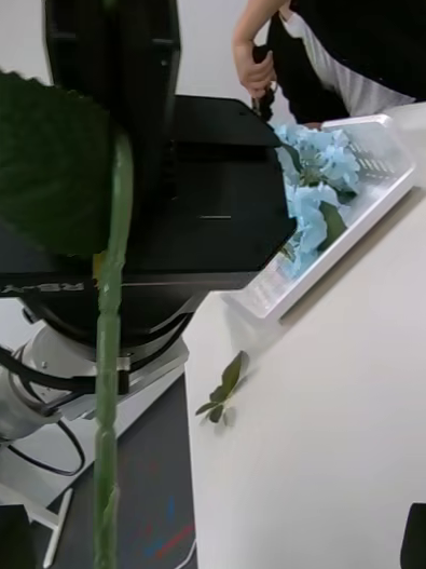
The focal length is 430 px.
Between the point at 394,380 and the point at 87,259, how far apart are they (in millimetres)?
400

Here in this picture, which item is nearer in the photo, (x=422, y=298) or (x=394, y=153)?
(x=422, y=298)

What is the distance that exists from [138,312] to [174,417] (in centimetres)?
252.4

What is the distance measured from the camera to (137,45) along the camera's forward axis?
3.32 inches

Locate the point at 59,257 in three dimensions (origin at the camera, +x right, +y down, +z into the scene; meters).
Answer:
(-0.046, -0.008, 0.127)

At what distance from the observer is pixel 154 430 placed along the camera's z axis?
261.9cm

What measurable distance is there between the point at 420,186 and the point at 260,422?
1.435 feet

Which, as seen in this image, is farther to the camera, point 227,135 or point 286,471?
point 286,471

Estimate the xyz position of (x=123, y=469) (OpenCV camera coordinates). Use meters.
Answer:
(-0.562, 1.159, 2.588)

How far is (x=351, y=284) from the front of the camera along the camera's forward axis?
2.057 ft

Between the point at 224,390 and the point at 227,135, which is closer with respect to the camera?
the point at 227,135

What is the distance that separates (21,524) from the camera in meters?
0.096

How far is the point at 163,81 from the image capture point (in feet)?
0.304

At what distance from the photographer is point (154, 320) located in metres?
0.178

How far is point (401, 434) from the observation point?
0.388 m

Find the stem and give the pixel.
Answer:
(108, 392)

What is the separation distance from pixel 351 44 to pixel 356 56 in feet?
0.115

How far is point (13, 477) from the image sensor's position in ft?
9.554
